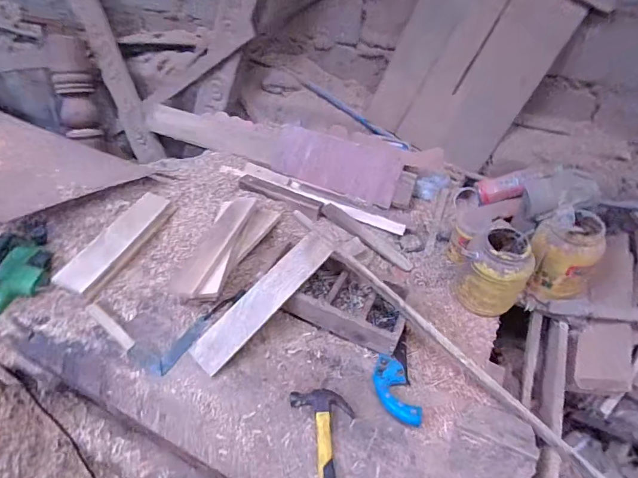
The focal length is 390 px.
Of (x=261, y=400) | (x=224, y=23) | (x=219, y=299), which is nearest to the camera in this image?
(x=261, y=400)

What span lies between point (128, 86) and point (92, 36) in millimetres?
251

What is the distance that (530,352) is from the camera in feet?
3.45

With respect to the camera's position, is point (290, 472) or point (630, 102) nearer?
point (290, 472)

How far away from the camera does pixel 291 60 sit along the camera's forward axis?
1.48 metres

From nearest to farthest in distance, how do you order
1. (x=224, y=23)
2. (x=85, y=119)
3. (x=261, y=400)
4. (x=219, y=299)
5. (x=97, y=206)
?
(x=261, y=400)
(x=219, y=299)
(x=97, y=206)
(x=224, y=23)
(x=85, y=119)

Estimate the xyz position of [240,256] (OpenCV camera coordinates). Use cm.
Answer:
(-22.5, 4.9, 112.3)

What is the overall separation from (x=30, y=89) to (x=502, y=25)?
90.78 inches

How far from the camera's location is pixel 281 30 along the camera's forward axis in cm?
143.2

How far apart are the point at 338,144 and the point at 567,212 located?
0.70 m

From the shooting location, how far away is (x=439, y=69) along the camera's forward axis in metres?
1.24

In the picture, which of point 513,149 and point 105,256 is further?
point 513,149

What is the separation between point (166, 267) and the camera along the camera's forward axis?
43.52 inches

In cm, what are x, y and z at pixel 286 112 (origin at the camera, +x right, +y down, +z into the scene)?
(-12.7, -49.7, 153.3)

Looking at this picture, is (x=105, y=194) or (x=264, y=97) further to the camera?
(x=264, y=97)

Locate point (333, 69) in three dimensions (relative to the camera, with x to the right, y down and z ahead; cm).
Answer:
(5.3, -64.1, 148.4)

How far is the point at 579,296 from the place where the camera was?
3.382 ft

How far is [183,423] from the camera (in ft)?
2.61

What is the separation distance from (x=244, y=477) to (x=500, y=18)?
51.42 inches

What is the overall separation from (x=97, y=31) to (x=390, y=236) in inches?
60.12

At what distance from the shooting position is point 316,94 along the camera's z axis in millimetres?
1501

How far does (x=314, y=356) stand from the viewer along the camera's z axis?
92.5cm

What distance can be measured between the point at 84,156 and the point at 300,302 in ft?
3.08
